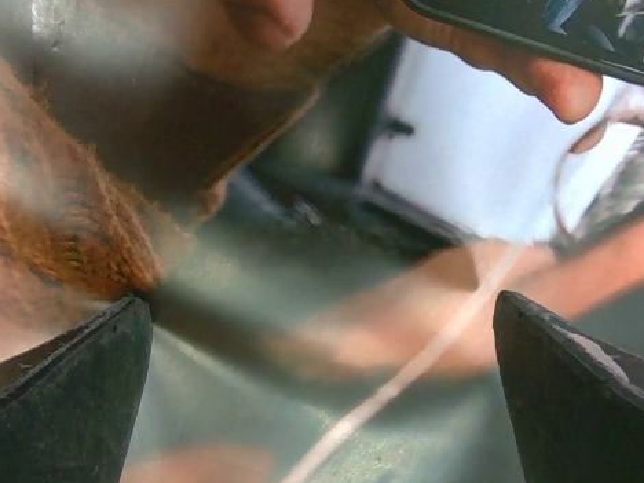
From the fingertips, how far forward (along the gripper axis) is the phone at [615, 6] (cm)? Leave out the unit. 4.7
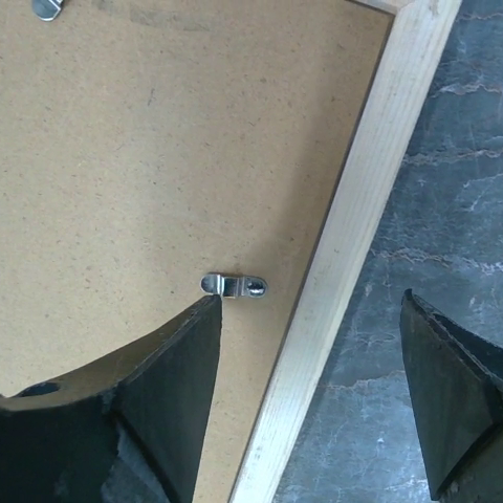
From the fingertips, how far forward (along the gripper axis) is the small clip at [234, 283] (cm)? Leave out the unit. 1.6
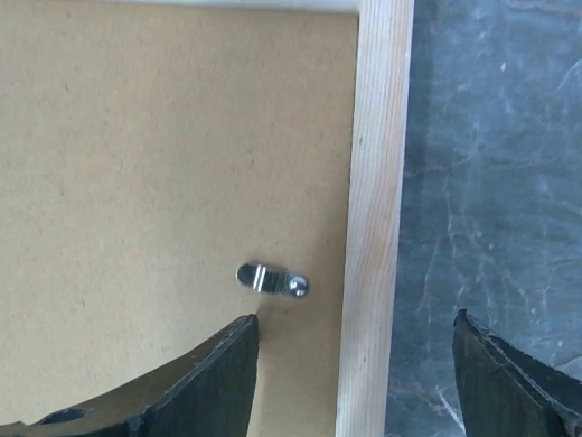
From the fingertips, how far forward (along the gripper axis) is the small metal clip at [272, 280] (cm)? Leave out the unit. 1.7
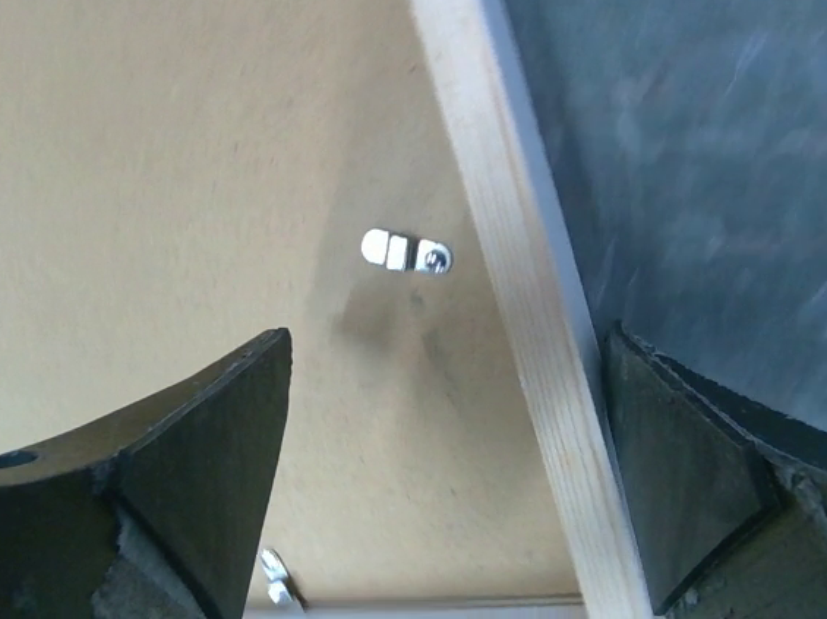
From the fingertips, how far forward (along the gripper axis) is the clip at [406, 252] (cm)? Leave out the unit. 2.8
